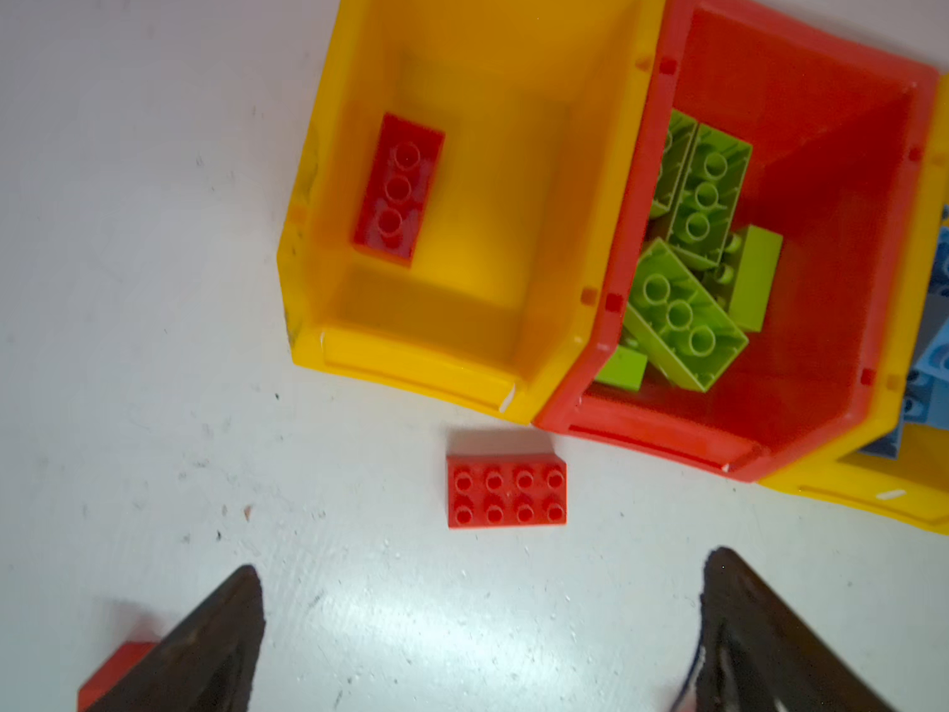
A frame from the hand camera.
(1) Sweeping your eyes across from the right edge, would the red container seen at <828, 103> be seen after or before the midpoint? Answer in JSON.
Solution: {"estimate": "before"}
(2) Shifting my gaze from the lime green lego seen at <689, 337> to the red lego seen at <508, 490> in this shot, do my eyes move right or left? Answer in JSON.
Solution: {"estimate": "left"}
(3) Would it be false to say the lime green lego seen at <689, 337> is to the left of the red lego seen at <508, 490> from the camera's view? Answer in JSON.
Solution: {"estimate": "yes"}
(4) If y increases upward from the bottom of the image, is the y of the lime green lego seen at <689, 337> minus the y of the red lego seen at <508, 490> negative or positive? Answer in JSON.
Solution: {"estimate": "positive"}
